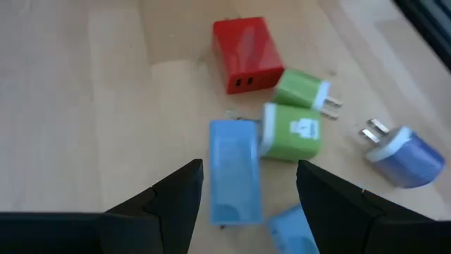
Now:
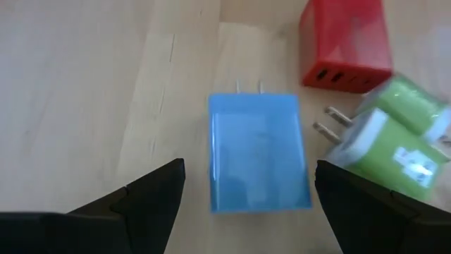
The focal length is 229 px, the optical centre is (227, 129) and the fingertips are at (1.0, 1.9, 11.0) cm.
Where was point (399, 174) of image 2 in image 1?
[299, 139]
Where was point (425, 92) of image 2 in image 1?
[307, 75]
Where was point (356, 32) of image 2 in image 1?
[251, 46]
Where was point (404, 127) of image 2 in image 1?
[292, 106]
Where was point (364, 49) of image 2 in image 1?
[261, 56]
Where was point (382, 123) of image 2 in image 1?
[274, 111]
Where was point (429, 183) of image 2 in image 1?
[317, 135]
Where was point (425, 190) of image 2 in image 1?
[316, 141]
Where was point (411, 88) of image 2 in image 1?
[297, 75]
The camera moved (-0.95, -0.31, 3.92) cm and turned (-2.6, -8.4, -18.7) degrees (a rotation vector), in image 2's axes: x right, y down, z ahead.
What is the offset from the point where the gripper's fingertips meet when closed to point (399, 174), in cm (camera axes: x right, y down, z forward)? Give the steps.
Same point in image 1: (299, 139)
Lens distortion: small
Without the rotation = (299, 139) rotated by (2.6, 8.4, 18.7) degrees = (331, 158)
Disparity in x = 331 − 399 = -68 px
Pixels from centre = 331 − 227 = 104 px
Depth = (focal length × move right − pixels from centre × move ahead) / disparity = (229 × (-0.95) − 104 × 3.92) / (-68) = (-217.55 − 407.68) / (-68) = -625.23 / (-68) = 9.2 cm
Right of the camera = (x − centre x) × depth / focal length = (399 − 227) × 9.2 / 229 = 6.9 cm
Down from the camera = (y − centre y) × depth / focal length = (174 − 129) × 9.2 / 229 = 1.8 cm
Offset = (right, down, depth) − fingertips = (6.9, 1.8, 9.2) − (1.0, 1.9, 11.0) = (5.9, -0.1, -1.8) cm
Would the fingertips close on that exact spot? no
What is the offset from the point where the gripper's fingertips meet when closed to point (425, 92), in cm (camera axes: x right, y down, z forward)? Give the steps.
Same point in image 1: (307, 75)
Lens distortion: small
Without the rotation = (307, 75) rotated by (2.6, 8.4, 18.7) degrees = (364, 97)
Disparity in x = 364 − 425 = -61 px
Pixels from centre = 364 − 227 = 137 px
Depth = (focal length × move right − pixels from centre × move ahead) / disparity = (229 × (-0.95) − 137 × 3.92) / (-61) = (-217.55 − 537.04) / (-61) = -754.59 / (-61) = 12.4 cm
Right of the camera ≈ 10.9 cm
Down from the camera ≈ -2.0 cm
Offset = (right, down, depth) − fingertips = (10.9, -2.0, 12.4) − (1.0, 1.9, 11.0) = (9.9, -3.9, 1.4) cm
Would the fingertips close on that exact spot? no
